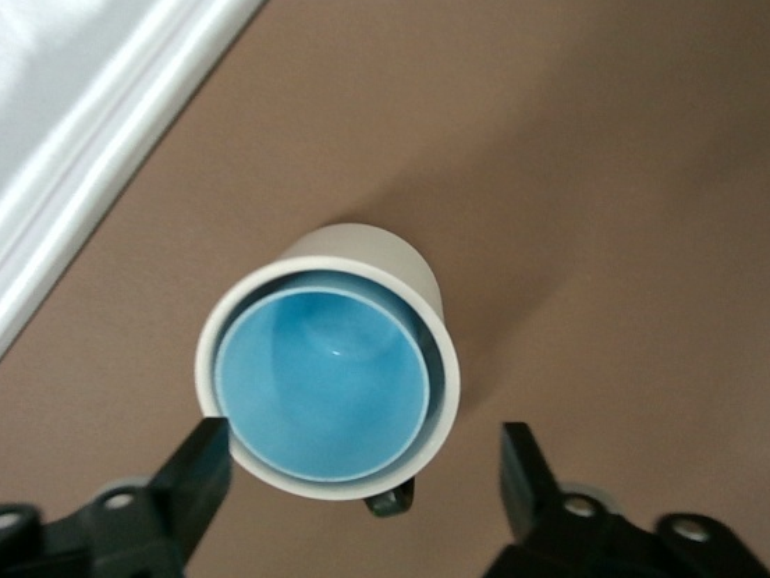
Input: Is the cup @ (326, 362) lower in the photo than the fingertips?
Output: No.
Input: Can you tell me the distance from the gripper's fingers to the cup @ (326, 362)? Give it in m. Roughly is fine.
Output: My estimate: 0.10 metres.
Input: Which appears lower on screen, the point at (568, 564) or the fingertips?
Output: In the shot, the point at (568, 564) appears lower than the fingertips.
